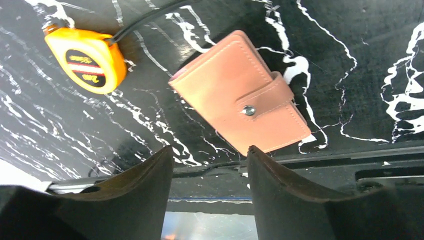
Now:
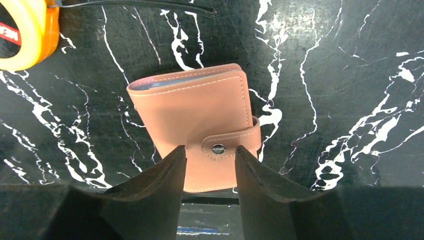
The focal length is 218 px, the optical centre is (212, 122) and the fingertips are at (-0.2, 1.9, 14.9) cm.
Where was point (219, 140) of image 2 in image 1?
[246, 101]
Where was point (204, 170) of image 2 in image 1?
[248, 133]
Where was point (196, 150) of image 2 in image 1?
[232, 115]
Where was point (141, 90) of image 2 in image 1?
[175, 79]
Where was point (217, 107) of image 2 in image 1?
[232, 73]
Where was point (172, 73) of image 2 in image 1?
[196, 58]
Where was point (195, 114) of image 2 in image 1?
[218, 85]
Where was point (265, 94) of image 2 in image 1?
[279, 46]
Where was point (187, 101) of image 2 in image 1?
[208, 76]
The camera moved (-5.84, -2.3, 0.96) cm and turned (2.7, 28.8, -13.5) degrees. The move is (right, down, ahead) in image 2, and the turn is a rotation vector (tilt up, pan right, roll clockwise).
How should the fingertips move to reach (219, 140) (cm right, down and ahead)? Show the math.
In image 1: (246, 101)
Lens distortion: small
With the camera's turn undone = (246, 101) rotated by (-2.7, -28.8, 13.5) degrees = (137, 106)
Shift in x = 137 − 219 = -82 px
Pixels from centre = 137 − 212 = -75 px
Depth = (focal length × move right − pixels from centre × move ahead) ÷ shift = (218 × (-5.84) − (-75) × 0.96) ÷ (-82) = (-1273.12 − (-72)) ÷ (-82) = -1201.12 ÷ (-82) = 14.6 cm
Right of the camera = (x − centre x) × depth ÷ focal length = (219 − 212) × 14.6 ÷ 218 = 0.5 cm
Down from the camera = (y − centre y) × depth ÷ focal length = (140 − 122) × 14.6 ÷ 218 = 1.2 cm
Offset = (right, down, depth) − fingertips = (0.5, 1.2, 14.6) − (-0.2, 1.9, 14.9) = (0.7, -0.7, -0.3) cm
Between the fingers? yes
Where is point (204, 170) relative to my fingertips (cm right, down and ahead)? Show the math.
In image 1: (248, 133)
Lens distortion: small
With the camera's turn undone = (248, 133) rotated by (-2.7, -28.8, 13.5) degrees = (131, 139)
Shift in x = 131 − 204 = -73 px
Pixels from centre = 131 − 212 = -81 px
Depth = (focal length × move right − pixels from centre × move ahead) ÷ shift = (218 × (-5.84) − (-81) × 0.96) ÷ (-73) = (-1273.12 − (-77.76)) ÷ (-73) = -1195.36 ÷ (-73) = 16.4 cm
Right of the camera = (x − centre x) × depth ÷ focal length = (204 − 212) × 16.4 ÷ 218 = -0.6 cm
Down from the camera = (y − centre y) × depth ÷ focal length = (170 − 122) × 16.4 ÷ 218 = 3.6 cm
Offset = (right, down, depth) − fingertips = (-0.6, 3.6, 16.4) − (-0.2, 1.9, 14.9) = (-0.4, 1.7, 1.5) cm
Between the fingers? no
